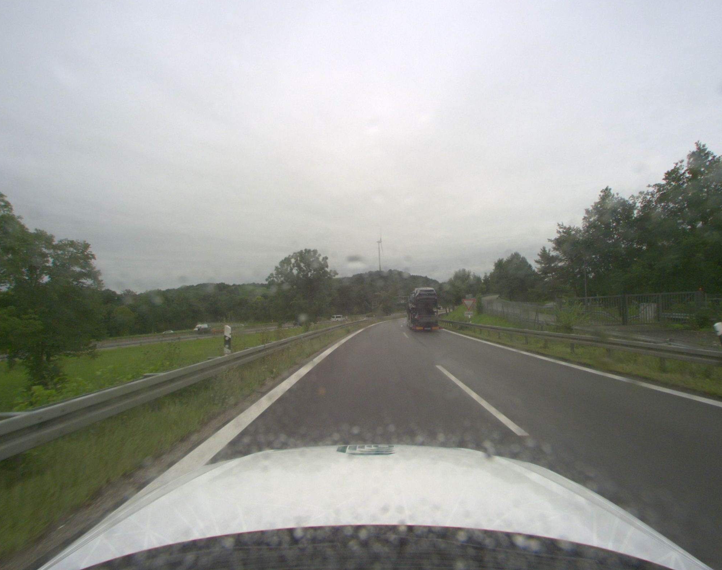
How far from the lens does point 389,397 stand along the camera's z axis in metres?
6.33

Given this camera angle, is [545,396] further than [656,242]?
No

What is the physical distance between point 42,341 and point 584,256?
50.3 m

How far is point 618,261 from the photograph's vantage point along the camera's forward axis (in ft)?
113

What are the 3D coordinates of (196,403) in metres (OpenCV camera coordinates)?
(-2.58, 1.83, 5.34)

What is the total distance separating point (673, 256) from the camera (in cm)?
2803

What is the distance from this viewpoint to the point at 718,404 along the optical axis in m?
5.71

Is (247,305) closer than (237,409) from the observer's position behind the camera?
No

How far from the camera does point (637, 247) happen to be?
1436 inches

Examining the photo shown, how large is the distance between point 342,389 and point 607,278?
40.6 metres

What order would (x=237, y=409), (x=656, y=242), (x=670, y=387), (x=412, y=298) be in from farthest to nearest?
(x=656, y=242)
(x=412, y=298)
(x=670, y=387)
(x=237, y=409)

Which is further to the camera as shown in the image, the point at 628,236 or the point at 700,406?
the point at 628,236

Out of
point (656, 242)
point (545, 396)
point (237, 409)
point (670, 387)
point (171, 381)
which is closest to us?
point (171, 381)

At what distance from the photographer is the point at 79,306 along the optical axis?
29188mm

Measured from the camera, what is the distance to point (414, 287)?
109 feet

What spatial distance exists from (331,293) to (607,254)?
3711cm

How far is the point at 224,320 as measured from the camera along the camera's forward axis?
800cm

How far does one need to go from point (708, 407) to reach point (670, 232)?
3273 cm

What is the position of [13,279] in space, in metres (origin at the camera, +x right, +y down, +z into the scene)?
(-22.62, -0.33, 22.80)

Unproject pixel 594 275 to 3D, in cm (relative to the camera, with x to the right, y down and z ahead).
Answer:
(2666, -95, 4041)

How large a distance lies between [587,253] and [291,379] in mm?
42061

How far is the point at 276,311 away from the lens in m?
52.0

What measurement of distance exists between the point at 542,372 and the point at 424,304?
19.0 m
